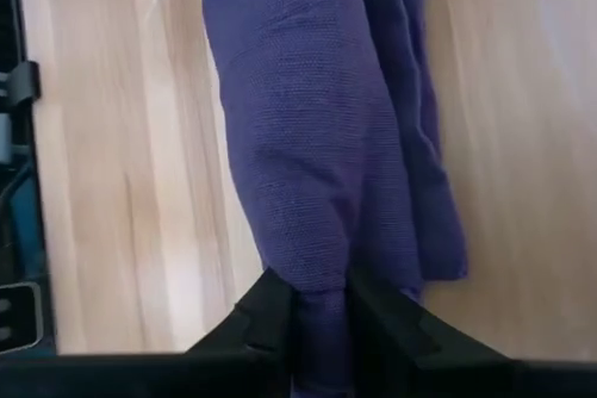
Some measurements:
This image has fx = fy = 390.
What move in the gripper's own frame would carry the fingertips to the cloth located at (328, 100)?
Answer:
0.0 centimetres right, 4.6 centimetres up and 0.7 centimetres forward
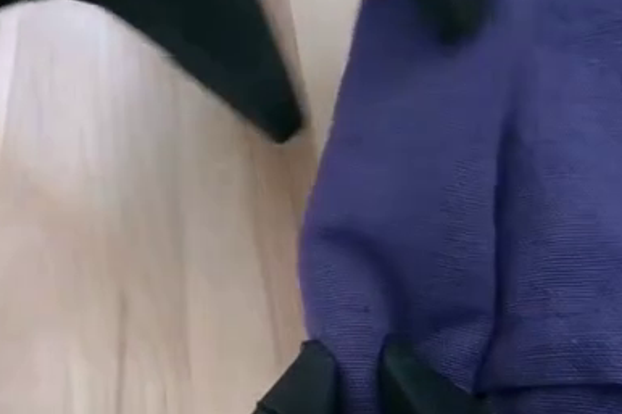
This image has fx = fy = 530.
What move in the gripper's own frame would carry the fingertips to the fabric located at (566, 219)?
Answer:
4.4 centimetres right, 2.6 centimetres up and 1.4 centimetres forward
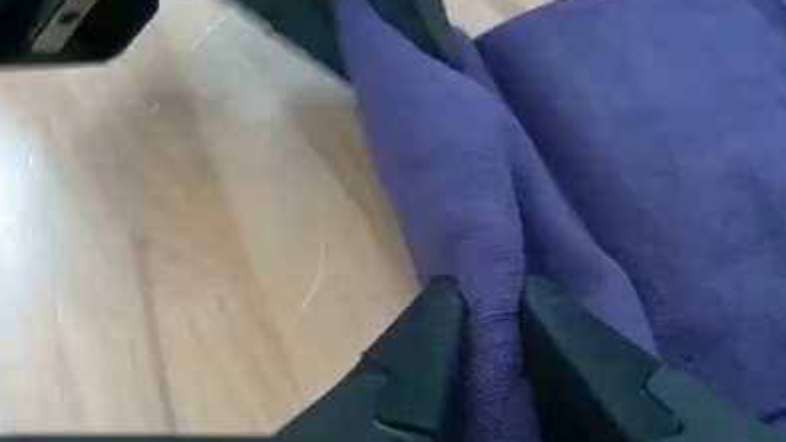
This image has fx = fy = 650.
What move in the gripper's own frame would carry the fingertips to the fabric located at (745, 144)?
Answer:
5.5 centimetres right, 1.7 centimetres up and 3.4 centimetres forward
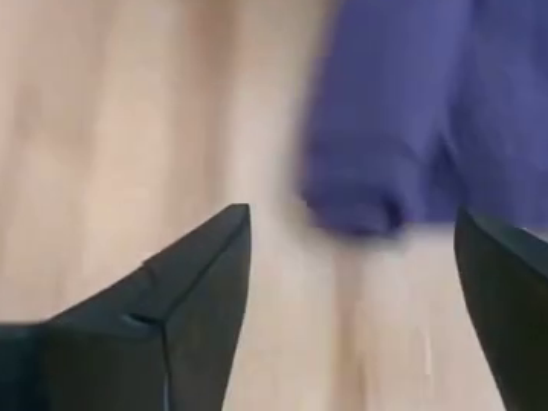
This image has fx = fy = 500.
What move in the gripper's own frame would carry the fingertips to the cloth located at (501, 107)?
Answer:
5.9 centimetres right, 0.3 centimetres up and 7.6 centimetres forward
